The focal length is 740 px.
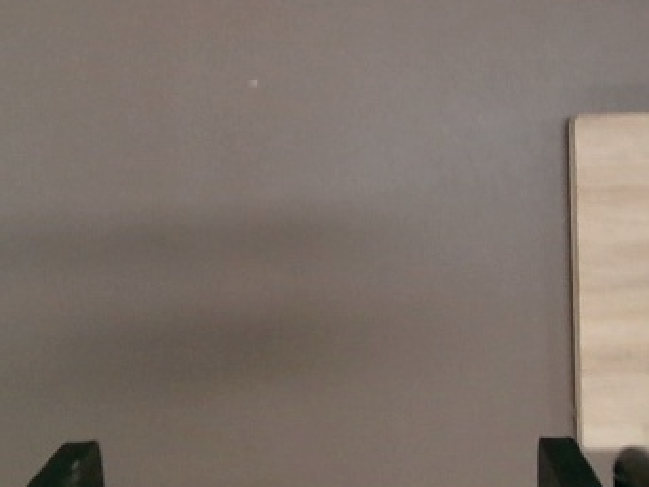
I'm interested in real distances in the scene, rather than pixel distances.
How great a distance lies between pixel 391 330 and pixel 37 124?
298 mm

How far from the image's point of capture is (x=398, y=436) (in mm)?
545

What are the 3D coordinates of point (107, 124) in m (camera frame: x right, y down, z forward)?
(-0.158, -0.087, 0.541)

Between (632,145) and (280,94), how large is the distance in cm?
25.4

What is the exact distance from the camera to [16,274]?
553 mm

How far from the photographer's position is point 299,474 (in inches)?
21.70

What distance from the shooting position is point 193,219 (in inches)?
21.34

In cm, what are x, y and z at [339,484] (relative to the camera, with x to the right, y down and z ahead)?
(1.2, 17.4, 55.0)

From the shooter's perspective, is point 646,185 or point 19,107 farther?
point 19,107

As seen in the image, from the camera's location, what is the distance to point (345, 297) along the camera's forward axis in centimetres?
53.9

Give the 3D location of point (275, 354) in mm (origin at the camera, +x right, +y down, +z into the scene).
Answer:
(-35, 80, 546)

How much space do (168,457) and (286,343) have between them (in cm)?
12.0

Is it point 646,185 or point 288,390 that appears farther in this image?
point 288,390

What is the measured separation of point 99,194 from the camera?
1.788 feet

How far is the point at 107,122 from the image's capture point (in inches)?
21.28

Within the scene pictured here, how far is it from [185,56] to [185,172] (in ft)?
0.28

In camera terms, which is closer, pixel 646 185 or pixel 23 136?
pixel 646 185

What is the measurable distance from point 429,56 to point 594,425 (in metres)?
0.29

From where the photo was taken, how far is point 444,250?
1.746ft

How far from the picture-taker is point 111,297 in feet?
1.80

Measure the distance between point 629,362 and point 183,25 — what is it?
40.1cm
